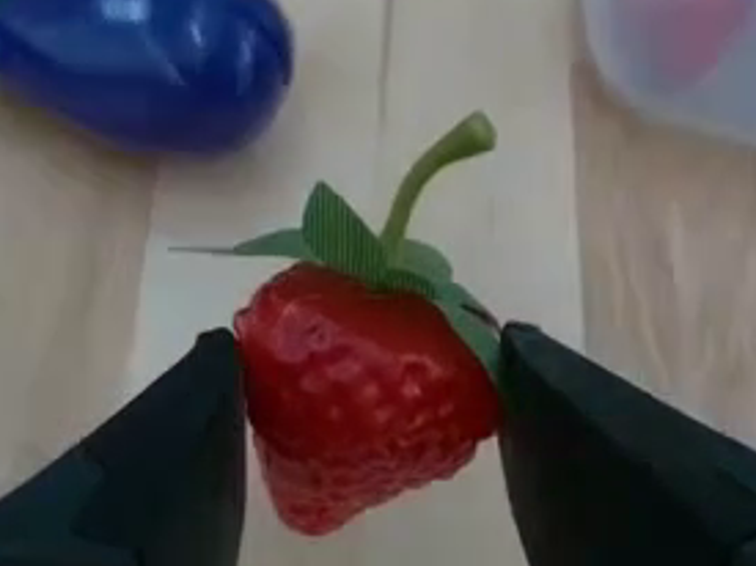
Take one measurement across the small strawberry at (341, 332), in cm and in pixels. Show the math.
Actual span ≈ 2.8 cm
Edge pixels: (242, 349), (481, 310)
Span in pixels = √((481 - 242)² + (349 - 310)²) = 242 px
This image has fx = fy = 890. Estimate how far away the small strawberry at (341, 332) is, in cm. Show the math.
Distance = focal length × actual span / span in pixels = 890 × 2.8 / 242 = 10.3 cm
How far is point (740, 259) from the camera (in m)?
0.190
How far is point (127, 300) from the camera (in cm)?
16.2
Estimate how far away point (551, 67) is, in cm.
20.0
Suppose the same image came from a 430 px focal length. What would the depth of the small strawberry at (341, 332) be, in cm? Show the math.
Distance = focal length × actual span / span in pixels = 430 × 2.8 / 242 = 5.0 cm
